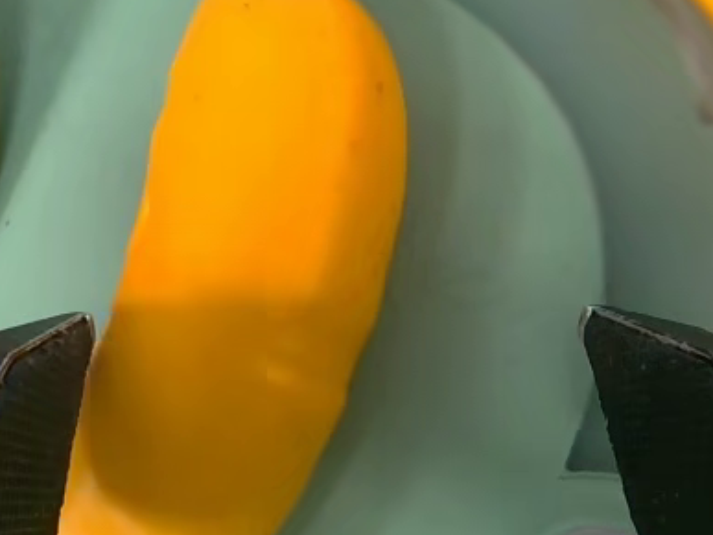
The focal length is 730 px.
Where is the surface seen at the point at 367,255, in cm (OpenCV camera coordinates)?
(0.1, -0.2, 9.9)

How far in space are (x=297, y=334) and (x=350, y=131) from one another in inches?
1.09

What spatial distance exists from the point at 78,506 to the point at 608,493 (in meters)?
0.073

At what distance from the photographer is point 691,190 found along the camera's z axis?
0.371 feet

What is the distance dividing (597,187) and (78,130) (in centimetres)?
9.8

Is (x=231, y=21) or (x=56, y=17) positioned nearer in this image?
(x=231, y=21)

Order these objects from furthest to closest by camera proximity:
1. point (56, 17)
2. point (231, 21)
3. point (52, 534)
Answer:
point (56, 17)
point (231, 21)
point (52, 534)

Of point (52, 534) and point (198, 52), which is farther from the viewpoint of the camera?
point (198, 52)

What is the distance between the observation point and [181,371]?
9.3 cm

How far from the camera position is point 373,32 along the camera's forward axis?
0.103 m

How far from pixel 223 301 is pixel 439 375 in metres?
0.038

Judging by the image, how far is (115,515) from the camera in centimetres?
9.1

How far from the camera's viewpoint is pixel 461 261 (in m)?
0.116

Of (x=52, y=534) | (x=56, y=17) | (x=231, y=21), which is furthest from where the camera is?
(x=56, y=17)

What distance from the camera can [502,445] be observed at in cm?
11.0

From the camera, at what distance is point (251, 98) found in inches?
3.84

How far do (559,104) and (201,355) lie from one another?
0.068 meters

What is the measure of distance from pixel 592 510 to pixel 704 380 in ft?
0.114

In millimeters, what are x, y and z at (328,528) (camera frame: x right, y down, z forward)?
(-4, 41, 113)

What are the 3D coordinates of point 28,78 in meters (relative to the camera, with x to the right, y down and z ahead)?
(-0.070, -0.041, 0.149)

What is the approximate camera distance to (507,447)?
0.109 meters

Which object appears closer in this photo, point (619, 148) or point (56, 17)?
point (619, 148)

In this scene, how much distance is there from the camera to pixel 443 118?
12.1cm
